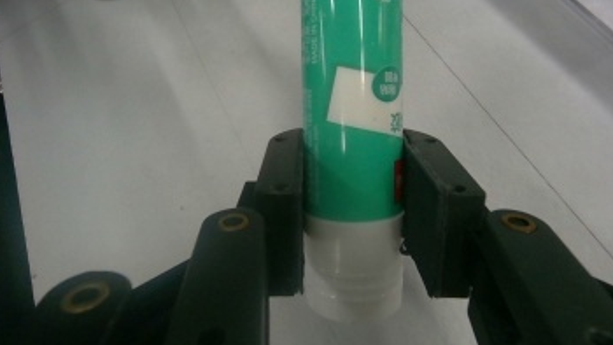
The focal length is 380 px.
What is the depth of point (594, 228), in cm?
12.5
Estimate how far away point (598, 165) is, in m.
0.132
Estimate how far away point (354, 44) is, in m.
0.084
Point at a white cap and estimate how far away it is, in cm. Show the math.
Location: (352, 277)
Edge pixels: (353, 223), (353, 321)
Size in the image = 321 - 223 = 98 px
Physical size: about 2.4 cm
Distance = focal length * physical size / size in the image = 380 * 2.4 / 98 = 9.3 cm
